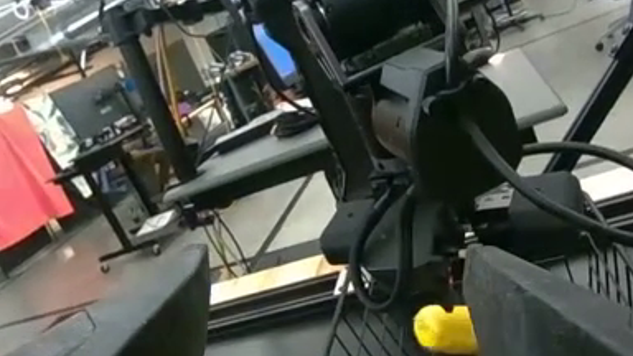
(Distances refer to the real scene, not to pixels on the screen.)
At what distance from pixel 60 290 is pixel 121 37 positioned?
155.23 inches

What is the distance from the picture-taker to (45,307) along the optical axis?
13.562 ft

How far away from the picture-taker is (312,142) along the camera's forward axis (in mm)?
1024

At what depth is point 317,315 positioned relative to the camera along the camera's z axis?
2.316ft

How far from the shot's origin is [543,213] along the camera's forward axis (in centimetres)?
32.8

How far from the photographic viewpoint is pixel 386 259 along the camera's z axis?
0.356m

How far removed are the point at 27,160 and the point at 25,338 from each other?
2.493 meters

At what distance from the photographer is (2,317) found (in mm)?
4355

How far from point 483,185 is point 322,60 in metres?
0.119

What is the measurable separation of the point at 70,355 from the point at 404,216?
0.975 ft

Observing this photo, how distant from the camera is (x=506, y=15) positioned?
4.860m

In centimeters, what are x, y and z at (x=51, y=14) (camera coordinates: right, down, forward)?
(-284.1, -175.9, 554.9)

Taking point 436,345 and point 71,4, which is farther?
point 71,4

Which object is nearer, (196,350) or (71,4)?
(196,350)

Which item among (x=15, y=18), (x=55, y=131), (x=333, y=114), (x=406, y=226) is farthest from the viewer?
(x=15, y=18)

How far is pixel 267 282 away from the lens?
84.2cm

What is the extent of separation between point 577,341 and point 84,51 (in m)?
6.192

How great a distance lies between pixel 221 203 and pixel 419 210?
32.58 inches

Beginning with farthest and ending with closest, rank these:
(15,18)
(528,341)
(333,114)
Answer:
(15,18) > (333,114) > (528,341)

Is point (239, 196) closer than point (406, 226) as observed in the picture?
No

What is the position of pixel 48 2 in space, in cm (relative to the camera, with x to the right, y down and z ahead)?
(-285.8, -187.1, 550.8)

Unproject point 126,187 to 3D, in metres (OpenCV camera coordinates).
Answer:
(-1.737, 0.082, 4.778)

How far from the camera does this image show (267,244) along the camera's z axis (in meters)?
3.386
